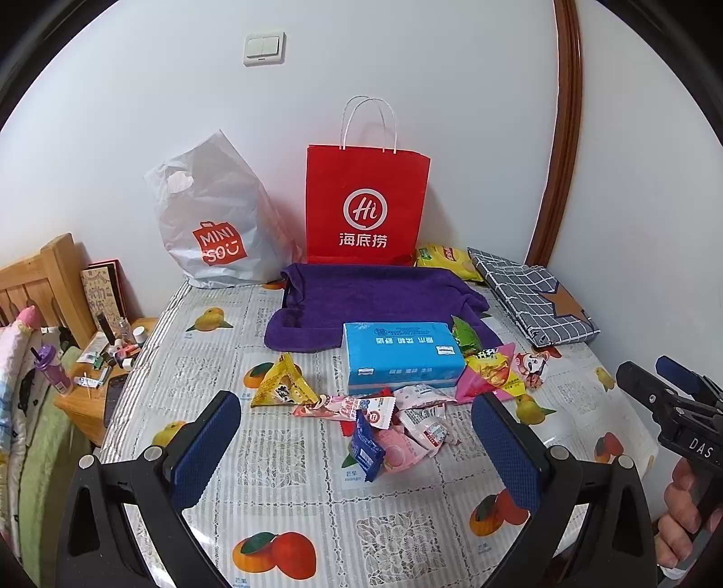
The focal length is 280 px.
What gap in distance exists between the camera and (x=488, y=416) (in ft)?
0.299

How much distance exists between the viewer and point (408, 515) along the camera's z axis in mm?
227

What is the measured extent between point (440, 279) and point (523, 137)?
48.8 cm

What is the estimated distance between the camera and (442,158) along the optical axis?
56.8 cm

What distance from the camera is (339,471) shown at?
0.860ft

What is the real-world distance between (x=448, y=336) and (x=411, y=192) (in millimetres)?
286

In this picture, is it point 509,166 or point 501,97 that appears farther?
point 509,166

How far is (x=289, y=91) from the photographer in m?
0.435

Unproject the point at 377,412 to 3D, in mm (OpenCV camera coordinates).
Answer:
(23, 106, 287)

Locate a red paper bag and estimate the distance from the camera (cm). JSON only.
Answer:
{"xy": [367, 203], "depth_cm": 49.6}

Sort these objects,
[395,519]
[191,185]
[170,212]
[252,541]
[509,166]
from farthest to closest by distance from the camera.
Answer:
[509,166], [170,212], [191,185], [395,519], [252,541]

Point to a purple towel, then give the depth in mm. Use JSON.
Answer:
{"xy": [361, 298], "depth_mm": 530}

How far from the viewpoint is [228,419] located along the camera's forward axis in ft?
0.300

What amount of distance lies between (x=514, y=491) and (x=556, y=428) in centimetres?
36.0

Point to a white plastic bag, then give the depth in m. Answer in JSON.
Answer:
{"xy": [212, 225], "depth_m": 0.429}

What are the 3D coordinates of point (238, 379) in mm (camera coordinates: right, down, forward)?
(-164, 90, 354)

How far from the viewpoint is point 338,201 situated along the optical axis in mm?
489

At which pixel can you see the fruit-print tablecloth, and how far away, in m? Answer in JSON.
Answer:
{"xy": [289, 506], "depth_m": 0.226}

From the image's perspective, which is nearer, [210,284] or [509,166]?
[210,284]

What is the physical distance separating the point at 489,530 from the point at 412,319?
1.184 ft

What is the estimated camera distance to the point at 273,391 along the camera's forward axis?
30.3 cm
